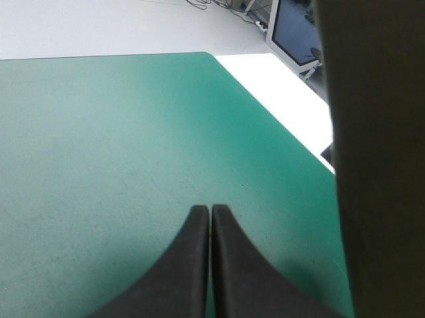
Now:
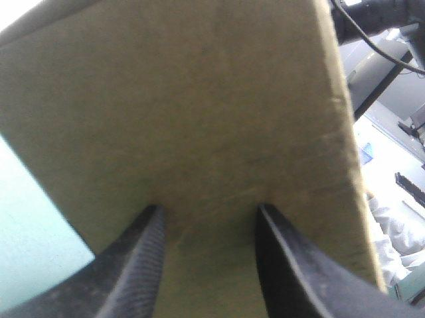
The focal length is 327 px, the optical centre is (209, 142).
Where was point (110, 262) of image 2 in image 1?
on the gripper
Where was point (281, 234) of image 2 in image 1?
on the gripper
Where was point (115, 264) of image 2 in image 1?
on the gripper
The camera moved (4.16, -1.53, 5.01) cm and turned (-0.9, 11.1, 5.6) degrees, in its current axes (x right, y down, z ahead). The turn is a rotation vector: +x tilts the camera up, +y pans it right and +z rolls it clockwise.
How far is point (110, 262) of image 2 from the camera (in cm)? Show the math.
Same point in image 1: it moves with the camera, so can't triangulate
Estimated depth ~ 7.9 cm
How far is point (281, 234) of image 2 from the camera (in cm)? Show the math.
Same point in image 1: it moves with the camera, so can't triangulate
Estimated depth ~ 9.3 cm
